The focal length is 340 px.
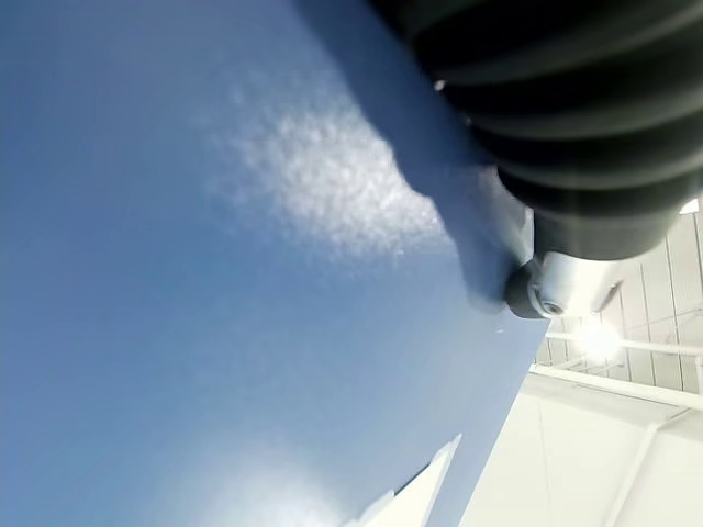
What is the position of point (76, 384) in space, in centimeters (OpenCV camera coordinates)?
(-5.8, 2.1, 7.0)

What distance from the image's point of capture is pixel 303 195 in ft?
0.231

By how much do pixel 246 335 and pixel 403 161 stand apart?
5.7cm

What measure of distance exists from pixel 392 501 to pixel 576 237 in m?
0.148

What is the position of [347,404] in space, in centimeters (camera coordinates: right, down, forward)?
(-0.4, 4.1, 11.6)

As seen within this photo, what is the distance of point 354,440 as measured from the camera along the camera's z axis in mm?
133

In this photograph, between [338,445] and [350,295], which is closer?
[350,295]

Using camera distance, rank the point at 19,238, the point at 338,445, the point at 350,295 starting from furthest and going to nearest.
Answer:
1. the point at 338,445
2. the point at 350,295
3. the point at 19,238

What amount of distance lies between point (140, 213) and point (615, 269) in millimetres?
119

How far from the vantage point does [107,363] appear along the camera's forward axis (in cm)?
7.3

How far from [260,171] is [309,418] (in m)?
0.075

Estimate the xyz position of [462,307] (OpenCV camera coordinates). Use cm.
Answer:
(4.1, 1.0, 13.7)

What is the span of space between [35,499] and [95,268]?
5.1cm

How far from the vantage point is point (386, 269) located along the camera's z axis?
0.084 m

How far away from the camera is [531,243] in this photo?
5.90 inches

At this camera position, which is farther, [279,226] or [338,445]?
[338,445]

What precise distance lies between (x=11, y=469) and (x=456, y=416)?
173 millimetres

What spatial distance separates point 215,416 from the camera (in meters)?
0.094

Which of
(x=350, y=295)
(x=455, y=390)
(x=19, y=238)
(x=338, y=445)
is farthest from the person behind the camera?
(x=455, y=390)

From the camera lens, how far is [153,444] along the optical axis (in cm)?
8.6

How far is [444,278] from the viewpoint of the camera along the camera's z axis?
0.116m

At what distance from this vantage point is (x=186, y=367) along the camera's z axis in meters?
0.085
